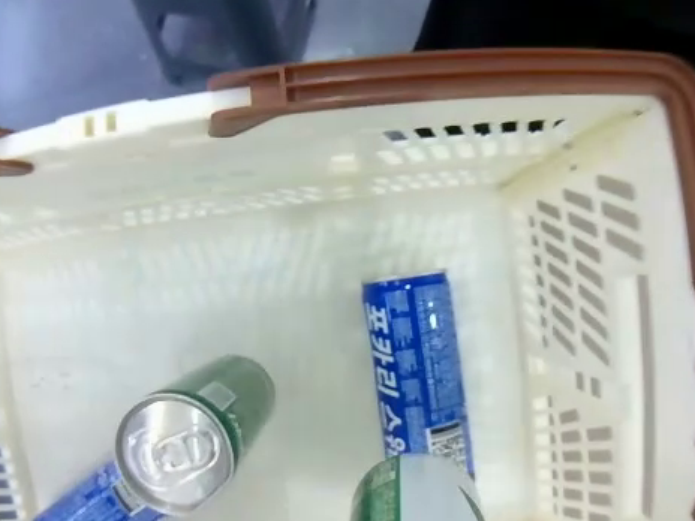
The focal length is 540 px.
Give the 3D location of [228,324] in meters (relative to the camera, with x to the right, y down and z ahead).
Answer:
(-0.078, 0.041, 0.348)

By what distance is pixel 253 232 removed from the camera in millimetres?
337

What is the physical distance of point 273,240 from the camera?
1.111ft

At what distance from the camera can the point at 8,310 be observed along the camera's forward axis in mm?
332

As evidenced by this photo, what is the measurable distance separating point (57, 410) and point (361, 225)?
0.26 metres

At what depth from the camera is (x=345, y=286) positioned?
0.35m

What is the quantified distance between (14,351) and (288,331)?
0.20m

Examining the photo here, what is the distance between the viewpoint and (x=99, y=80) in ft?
3.69

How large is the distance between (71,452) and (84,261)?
0.490 ft

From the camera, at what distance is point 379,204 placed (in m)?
0.34

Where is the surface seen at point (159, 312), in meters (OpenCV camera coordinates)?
(-0.124, 0.033, 0.342)

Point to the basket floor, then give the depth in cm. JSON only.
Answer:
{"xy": [294, 357], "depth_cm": 35.5}

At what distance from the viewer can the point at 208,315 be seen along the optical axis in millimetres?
345

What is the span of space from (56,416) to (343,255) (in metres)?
0.24

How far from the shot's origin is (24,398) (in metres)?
0.35

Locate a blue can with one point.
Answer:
[414,366]
